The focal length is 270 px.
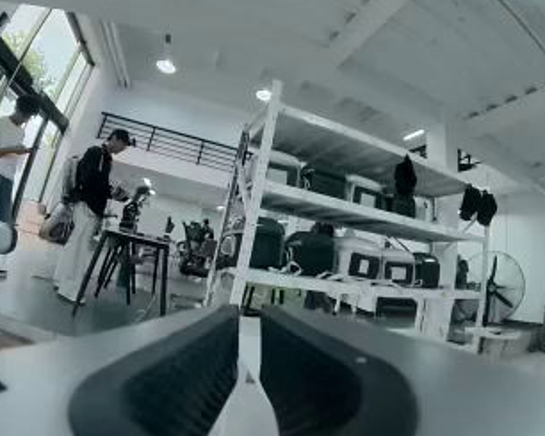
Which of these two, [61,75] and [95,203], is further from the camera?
[61,75]

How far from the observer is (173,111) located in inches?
246.42

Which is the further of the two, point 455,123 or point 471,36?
point 455,123

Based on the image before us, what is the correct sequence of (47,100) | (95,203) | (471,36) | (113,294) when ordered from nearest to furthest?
(471,36) → (95,203) → (113,294) → (47,100)

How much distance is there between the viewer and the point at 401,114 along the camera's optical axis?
2.410 m

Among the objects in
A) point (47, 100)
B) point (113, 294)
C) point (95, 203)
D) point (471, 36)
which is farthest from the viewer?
point (47, 100)

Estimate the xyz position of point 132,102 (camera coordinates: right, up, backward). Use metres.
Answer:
(-3.609, 2.906, -5.904)

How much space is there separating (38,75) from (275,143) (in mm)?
4715

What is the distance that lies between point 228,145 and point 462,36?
586.7cm

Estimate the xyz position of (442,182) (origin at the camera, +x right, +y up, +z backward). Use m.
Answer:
(1.325, 0.237, -1.908)

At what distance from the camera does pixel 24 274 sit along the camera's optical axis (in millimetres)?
2004

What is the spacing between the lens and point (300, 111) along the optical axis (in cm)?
132.3

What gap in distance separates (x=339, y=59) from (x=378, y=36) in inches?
15.01

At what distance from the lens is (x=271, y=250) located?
1434 millimetres

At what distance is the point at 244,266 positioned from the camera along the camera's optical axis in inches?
46.43

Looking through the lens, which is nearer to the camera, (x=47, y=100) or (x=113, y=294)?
(x=113, y=294)

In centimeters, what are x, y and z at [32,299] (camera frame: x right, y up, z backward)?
(-180.6, -71.3, -161.7)

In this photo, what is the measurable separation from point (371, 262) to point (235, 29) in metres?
1.994

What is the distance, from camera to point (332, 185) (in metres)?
1.550

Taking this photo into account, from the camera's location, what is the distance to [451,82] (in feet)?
7.005

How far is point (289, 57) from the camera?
1.970 meters

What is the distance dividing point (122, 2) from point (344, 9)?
1.715 meters

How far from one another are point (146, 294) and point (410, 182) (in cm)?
290.2
